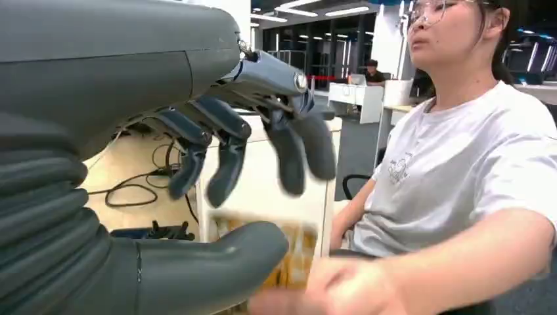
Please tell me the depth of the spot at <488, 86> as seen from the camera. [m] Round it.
0.60
